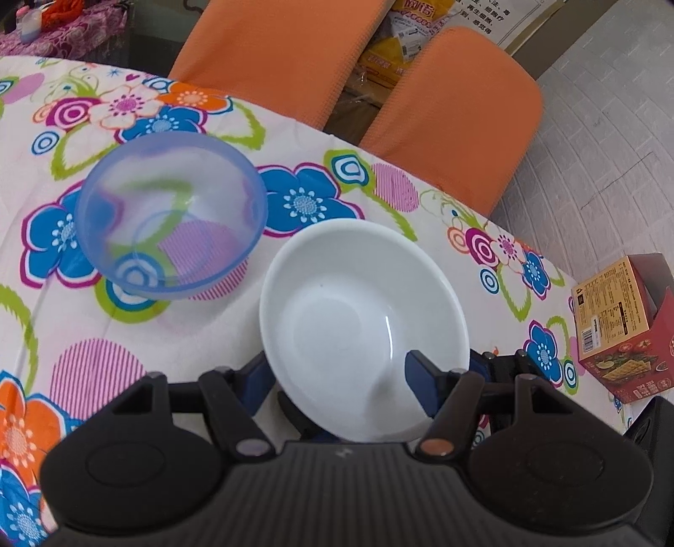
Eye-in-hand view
Compute the depth of point (185, 136) in camera coordinates.
=> ~15.2 centimeters.
what's the real distance point (608, 253) to point (184, 186)
=> ~75.5 centimeters.
i need the depth for point (608, 253)
=> ~51.0 centimeters.
I want to know how far point (221, 439) is from point (483, 312).
=> ~25.2 centimeters.
From this vantage point, how far off is point (483, 312)?
=> ~26.4 centimeters.
